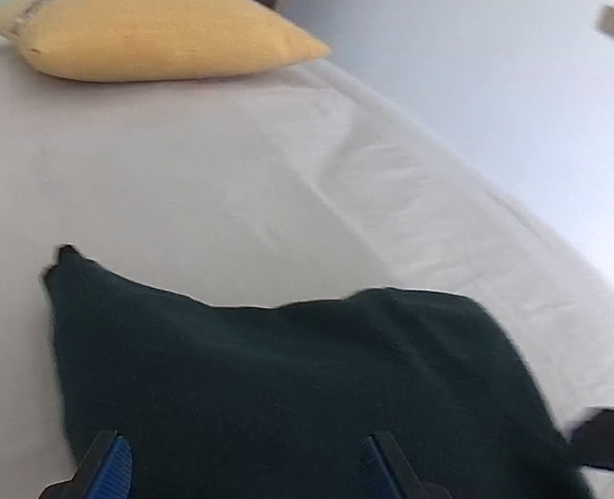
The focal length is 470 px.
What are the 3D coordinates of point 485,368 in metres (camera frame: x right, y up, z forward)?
(0.092, -0.057, 0.222)

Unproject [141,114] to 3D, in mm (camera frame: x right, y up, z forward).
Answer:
(-156, 136, 423)

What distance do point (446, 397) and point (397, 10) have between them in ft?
6.54

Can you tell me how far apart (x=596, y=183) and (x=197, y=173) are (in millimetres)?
1366

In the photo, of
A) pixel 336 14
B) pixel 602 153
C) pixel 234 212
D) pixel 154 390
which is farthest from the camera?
pixel 336 14

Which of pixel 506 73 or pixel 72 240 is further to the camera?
pixel 506 73

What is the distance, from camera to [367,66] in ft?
6.63

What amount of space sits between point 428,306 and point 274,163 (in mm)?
203

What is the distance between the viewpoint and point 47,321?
202 millimetres

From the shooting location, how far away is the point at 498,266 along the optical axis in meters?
0.36

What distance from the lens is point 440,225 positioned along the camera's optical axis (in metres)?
0.39

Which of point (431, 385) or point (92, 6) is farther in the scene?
point (92, 6)

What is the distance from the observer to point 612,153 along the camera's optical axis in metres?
1.22

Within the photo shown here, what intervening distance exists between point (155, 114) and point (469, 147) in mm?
1456

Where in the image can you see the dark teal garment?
(297,438)

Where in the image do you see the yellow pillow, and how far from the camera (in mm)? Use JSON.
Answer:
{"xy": [159, 30], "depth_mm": 444}

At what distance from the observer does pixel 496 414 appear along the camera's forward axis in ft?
0.66

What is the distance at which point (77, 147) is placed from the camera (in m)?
0.35

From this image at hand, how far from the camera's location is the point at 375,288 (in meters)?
0.29
